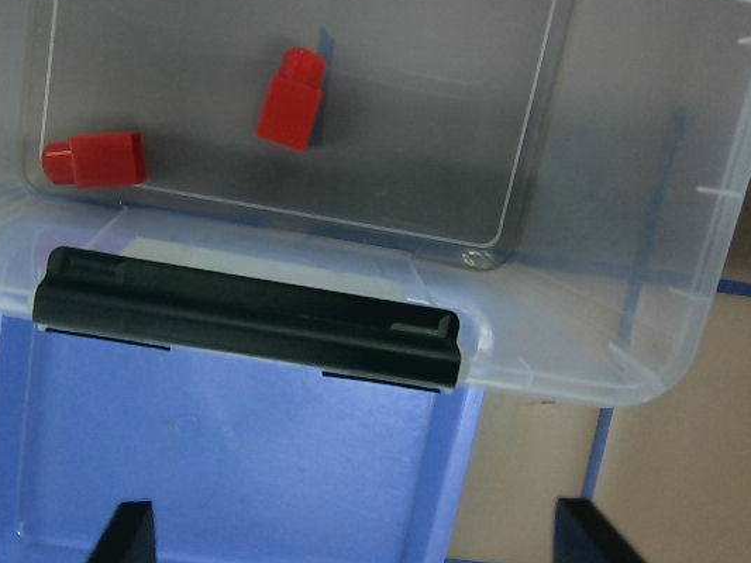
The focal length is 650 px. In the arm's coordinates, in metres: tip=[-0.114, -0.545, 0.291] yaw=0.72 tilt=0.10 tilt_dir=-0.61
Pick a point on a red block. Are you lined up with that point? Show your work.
Red block: at (289, 116)
Spot straight below the gripper: (329, 354)
Error right in the picture ≈ -0.015 m
Error up in the picture ≈ 0.102 m
Picture right, in the arm's axes = (cos(yaw), sin(yaw)) = (cos(0.72), sin(0.72)) = (0.752, 0.659)
Picture up, in the arm's axes = (-sin(yaw), cos(yaw)) = (-0.659, 0.752)
Move = error right * picture right + error up * picture up = -0.015 * (0.752, 0.659) + 0.102 * (-0.659, 0.752) = (-0.078, 0.067) m
Goal = tip + move = (-0.114, -0.545) + (-0.078, 0.067) = (-0.192, -0.478) m
Length of the move = sqrt((-0.078)^2 + 0.067^2) = 0.103 m
Lined up (within 0.02 m)? 0.103 >= 0.02, so no
